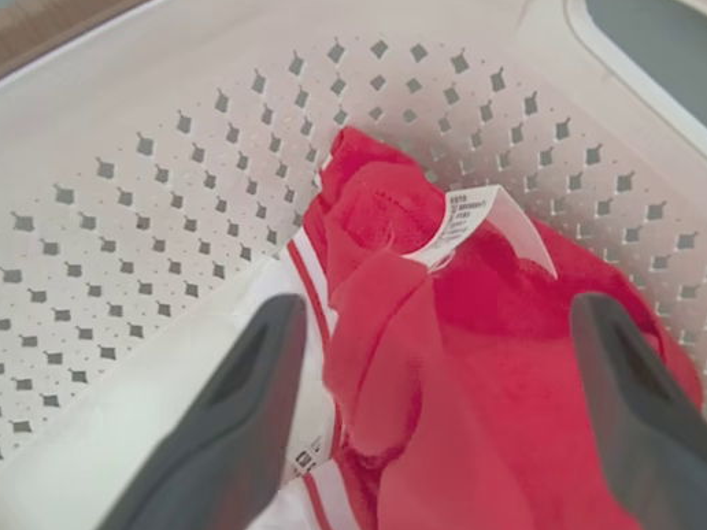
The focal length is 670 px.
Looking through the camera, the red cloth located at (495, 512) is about 0.139 m away.
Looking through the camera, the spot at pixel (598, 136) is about 0.180 m away.
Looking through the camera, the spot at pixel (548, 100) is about 0.184 m away.
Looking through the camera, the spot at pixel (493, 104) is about 0.198 m away.
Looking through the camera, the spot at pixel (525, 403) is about 0.150 m away.
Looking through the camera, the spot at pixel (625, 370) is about 0.083 m away.
